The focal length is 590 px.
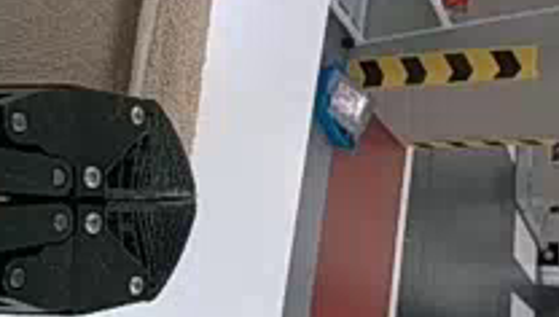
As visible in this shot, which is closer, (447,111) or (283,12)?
(283,12)

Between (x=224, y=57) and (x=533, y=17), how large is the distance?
1.958 m

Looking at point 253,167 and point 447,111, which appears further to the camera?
point 447,111

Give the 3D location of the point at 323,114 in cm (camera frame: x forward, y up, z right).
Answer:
(224.9, 16.7, 17.6)

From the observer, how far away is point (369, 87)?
97.56 inches

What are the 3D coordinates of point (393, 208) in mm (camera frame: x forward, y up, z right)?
(3038, -263, 607)

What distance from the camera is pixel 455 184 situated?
410.9 cm

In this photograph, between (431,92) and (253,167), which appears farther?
(431,92)

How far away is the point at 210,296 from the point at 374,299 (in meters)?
2.473

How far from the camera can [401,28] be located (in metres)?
2.372

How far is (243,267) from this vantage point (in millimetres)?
486

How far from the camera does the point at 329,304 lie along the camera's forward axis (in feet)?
7.837

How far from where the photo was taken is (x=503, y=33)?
2.153 m

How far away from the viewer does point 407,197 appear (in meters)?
3.242

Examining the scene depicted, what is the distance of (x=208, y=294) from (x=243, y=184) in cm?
9.4

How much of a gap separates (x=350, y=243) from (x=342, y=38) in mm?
882

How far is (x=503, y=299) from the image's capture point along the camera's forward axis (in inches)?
219.86

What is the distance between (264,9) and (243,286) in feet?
0.780

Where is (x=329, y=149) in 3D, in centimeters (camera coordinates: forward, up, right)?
(241.2, 3.7, 21.1)

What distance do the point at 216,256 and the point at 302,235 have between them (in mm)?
1762

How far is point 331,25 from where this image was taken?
2.395 metres
